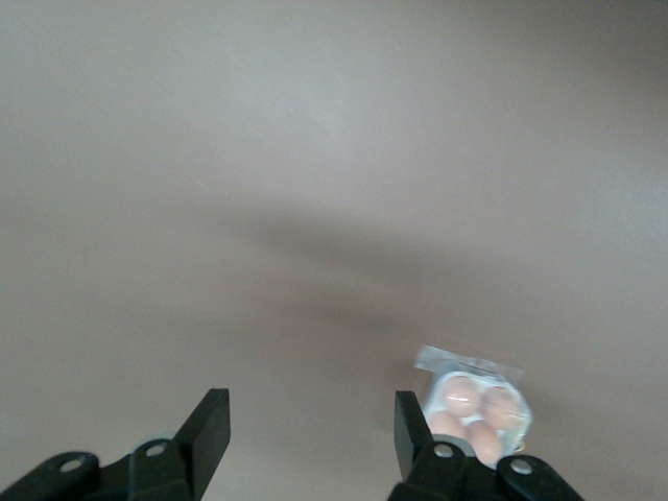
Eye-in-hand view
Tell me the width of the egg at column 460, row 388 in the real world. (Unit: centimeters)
roughly 3.9 centimeters
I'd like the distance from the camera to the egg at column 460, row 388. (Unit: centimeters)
roughly 44.4 centimeters
